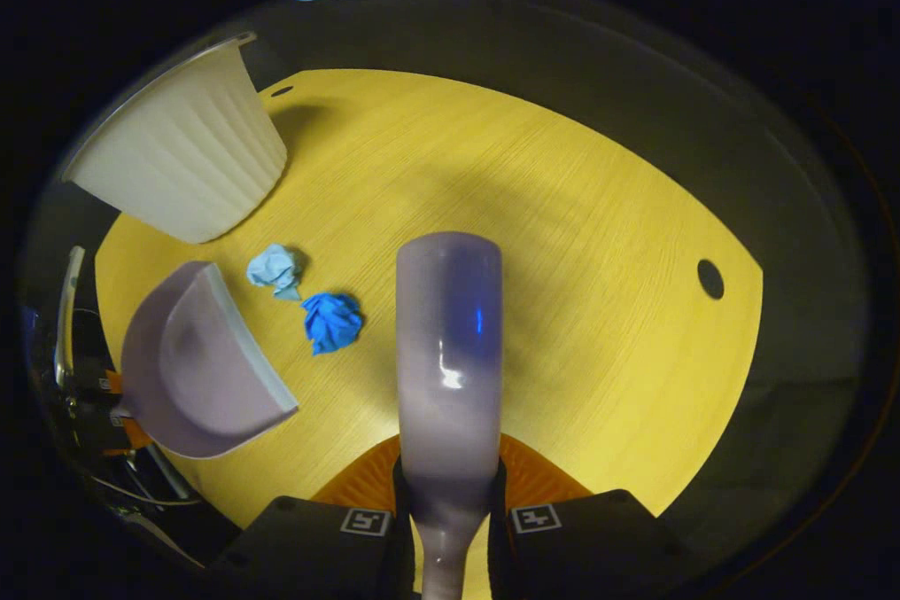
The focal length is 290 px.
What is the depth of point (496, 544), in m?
0.061
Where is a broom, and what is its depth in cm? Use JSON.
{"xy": [448, 348], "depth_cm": 8.9}
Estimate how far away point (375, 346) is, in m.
0.205
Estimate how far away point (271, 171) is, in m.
0.221
